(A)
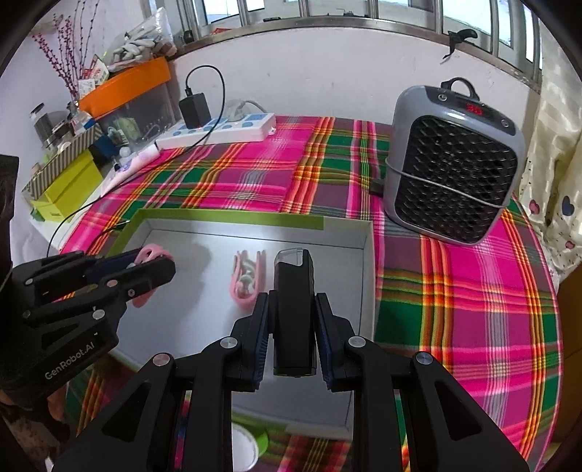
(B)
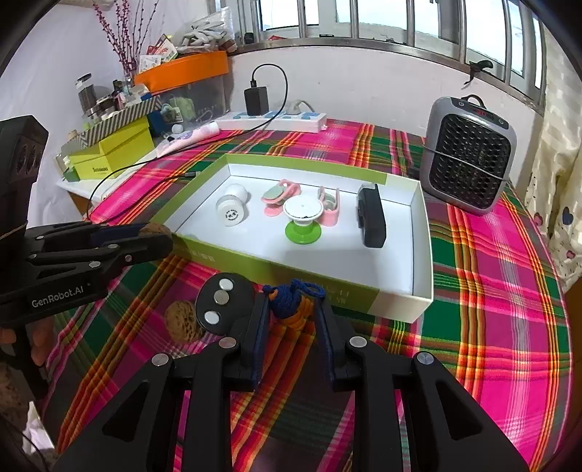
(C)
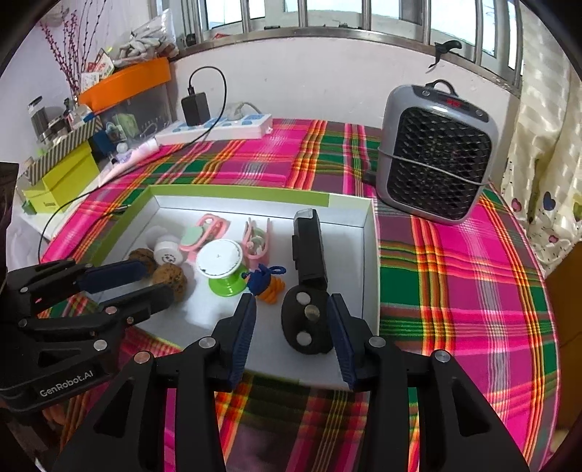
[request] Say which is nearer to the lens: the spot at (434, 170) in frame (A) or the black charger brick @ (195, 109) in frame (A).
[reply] the spot at (434, 170) in frame (A)
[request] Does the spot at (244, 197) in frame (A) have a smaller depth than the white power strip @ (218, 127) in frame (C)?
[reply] yes
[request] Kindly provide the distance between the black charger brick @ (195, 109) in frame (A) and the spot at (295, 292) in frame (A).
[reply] 39.0 centimeters
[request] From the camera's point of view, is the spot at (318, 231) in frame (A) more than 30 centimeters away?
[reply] no
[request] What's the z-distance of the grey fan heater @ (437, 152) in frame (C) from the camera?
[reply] 15.2 centimeters
